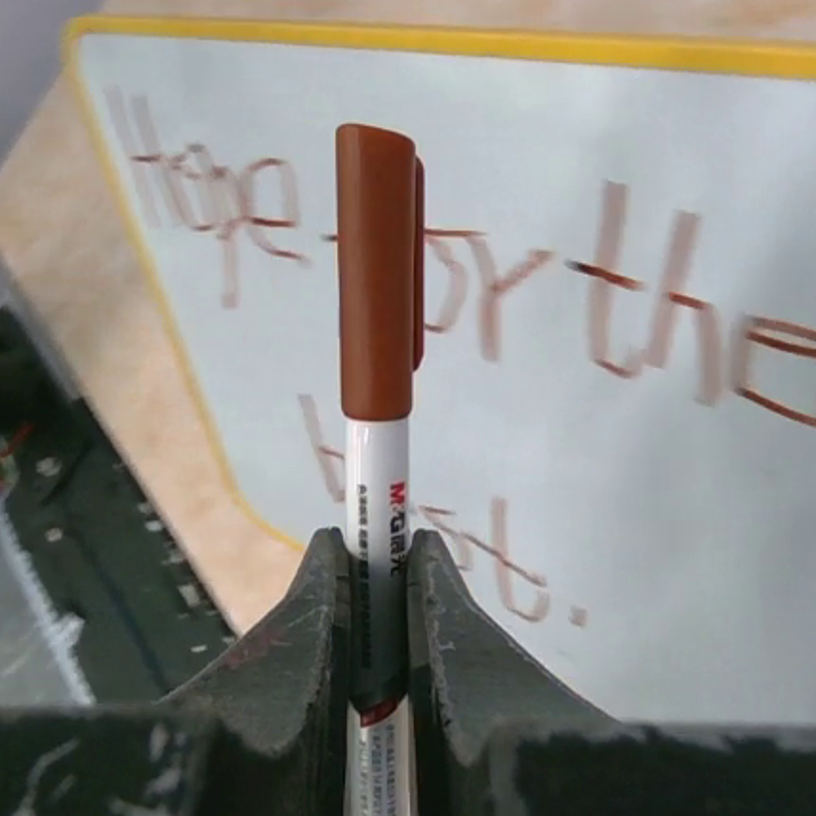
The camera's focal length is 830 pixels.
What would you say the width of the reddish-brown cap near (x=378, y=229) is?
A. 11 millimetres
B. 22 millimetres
A

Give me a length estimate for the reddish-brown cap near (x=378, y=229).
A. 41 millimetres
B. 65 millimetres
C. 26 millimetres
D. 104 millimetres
A

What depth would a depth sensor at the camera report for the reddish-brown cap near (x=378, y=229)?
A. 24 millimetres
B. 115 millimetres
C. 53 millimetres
B

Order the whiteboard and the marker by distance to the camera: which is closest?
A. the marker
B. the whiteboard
A

